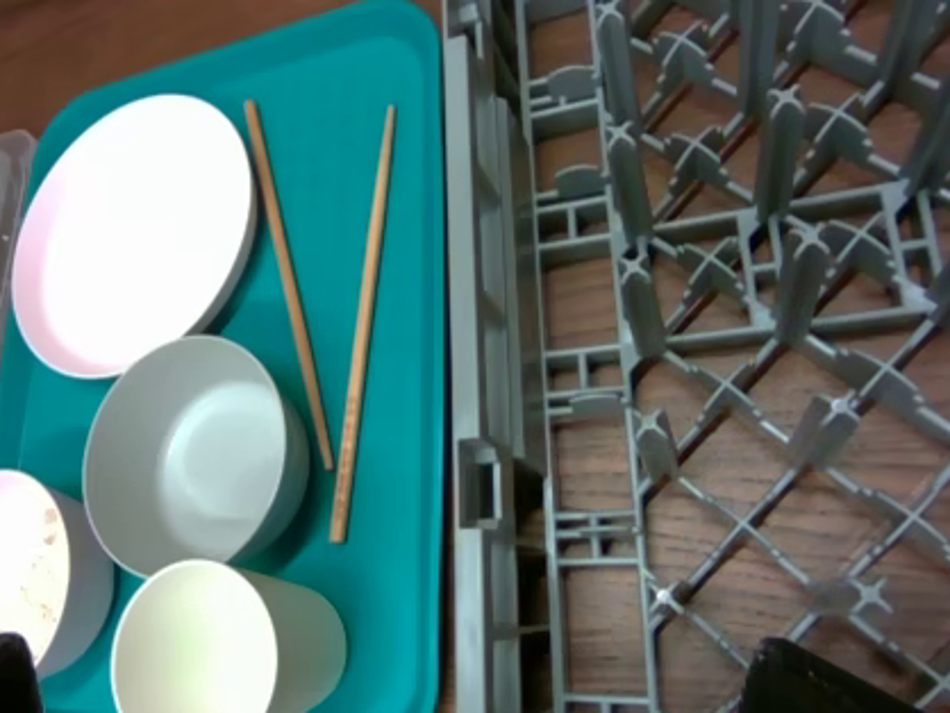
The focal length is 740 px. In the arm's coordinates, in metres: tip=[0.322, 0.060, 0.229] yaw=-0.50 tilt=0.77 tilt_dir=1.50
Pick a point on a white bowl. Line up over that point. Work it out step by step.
White bowl: at (198, 439)
Spot straight below the gripper: (603, 625)
Error right in the image ≈ -0.207 m
Error up in the image ≈ 0.095 m
Image right, in the arm's axes = (cos(yaw), sin(yaw)) = (cos(-0.50), sin(-0.50)) = (0.878, -0.479)
Image up, in the arm's axes = (-sin(yaw), cos(yaw)) = (0.479, 0.878)
Move = error right × image right + error up × image up = -0.207 × (0.878, -0.479) + 0.095 × (0.479, 0.878) = (-0.136, 0.183) m
New position = tip + move = (0.322, 0.060) + (-0.136, 0.183) = (0.186, 0.243) m
Length of the move = √((-0.136)² + 0.183²) = 0.228 m
Lined up before moving (within 0.02 m)? 0.228 ≥ 0.02, so no
